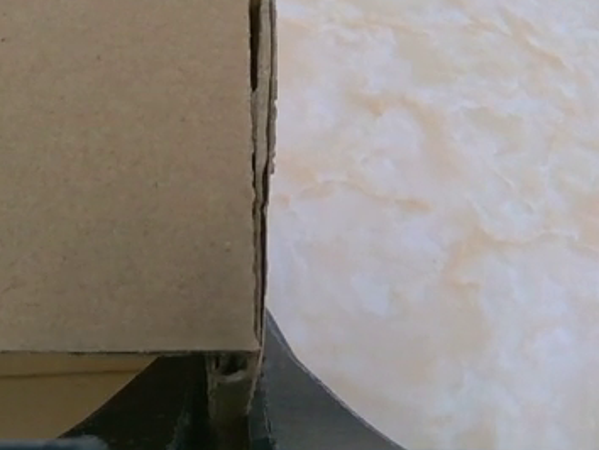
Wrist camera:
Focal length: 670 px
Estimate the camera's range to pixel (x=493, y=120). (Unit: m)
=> 0.343 m or so.
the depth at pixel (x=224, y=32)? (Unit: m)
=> I'd estimate 0.091 m.
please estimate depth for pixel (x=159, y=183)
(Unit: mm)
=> Estimated at 80 mm.
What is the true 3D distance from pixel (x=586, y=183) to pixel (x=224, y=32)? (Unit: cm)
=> It's about 28.8 cm.
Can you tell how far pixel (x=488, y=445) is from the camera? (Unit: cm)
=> It's roughly 26.2 cm from the lens.
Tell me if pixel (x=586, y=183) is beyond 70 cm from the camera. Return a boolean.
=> false
